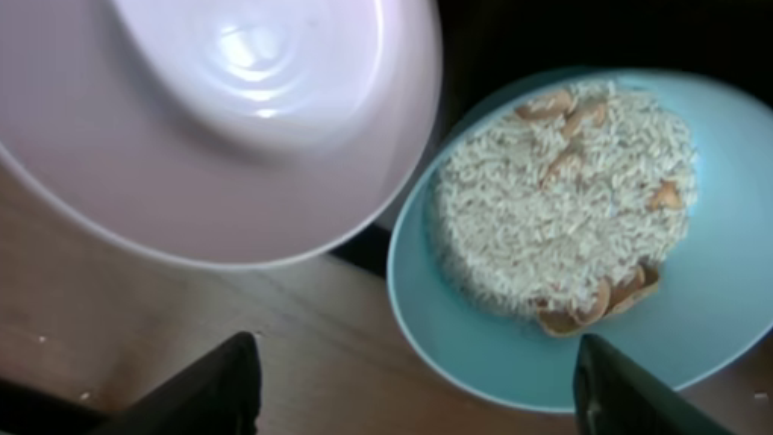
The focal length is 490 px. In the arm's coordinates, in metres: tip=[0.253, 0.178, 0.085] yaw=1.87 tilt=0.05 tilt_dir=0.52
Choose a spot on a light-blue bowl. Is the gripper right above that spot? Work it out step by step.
Light-blue bowl: pixel (740, 264)
Where the gripper would land: (409, 233)
Error right in the picture ≈ 0.111 m
Error up in the picture ≈ -0.020 m
Picture right, in the arm's axes = (cos(yaw), sin(yaw)) = (cos(1.87), sin(1.87)) = (-0.295, 0.956)
Picture up, in the arm's axes = (-sin(yaw), cos(yaw)) = (-0.956, -0.295)
Move = error right * picture right + error up * picture up = 0.111 * (-0.295, 0.956) + (-0.020) * (-0.956, -0.295) = (-0.014, 0.112) m
Target = tip + move = (0.253, 0.178) + (-0.014, 0.112) = (0.239, 0.290) m
Length of the move = sqrt((-0.014)^2 + 0.112^2) = 0.113 m
Lined up (within 0.02 m)? 0.113 >= 0.02, so no
